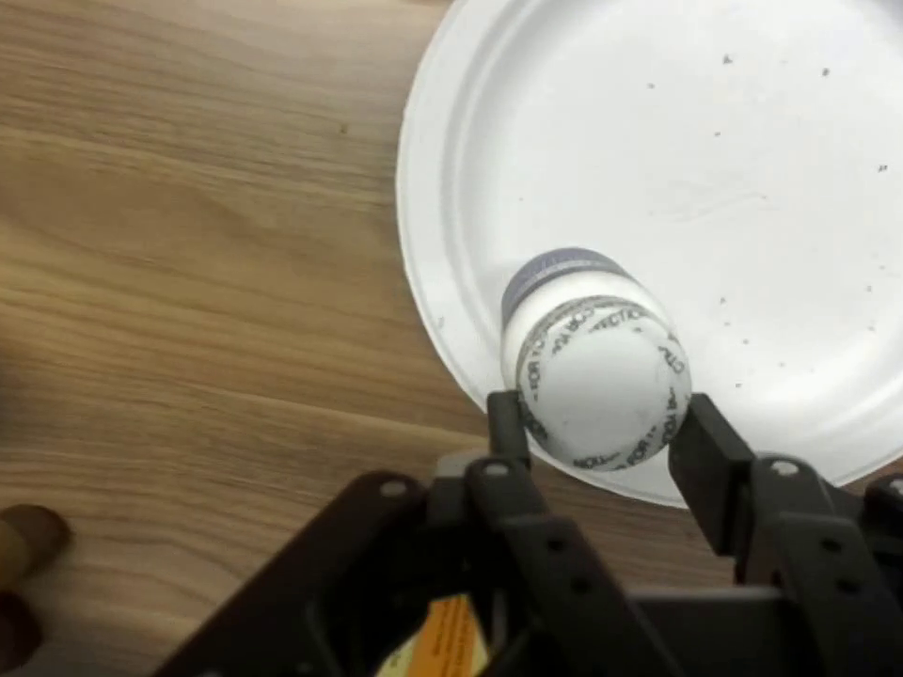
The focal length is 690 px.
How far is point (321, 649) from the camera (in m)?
0.087
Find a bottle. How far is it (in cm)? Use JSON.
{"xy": [595, 368], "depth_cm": 15.3}
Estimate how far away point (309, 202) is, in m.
0.261
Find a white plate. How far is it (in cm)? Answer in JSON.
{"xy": [800, 151], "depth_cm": 23.0}
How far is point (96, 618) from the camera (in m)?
0.304
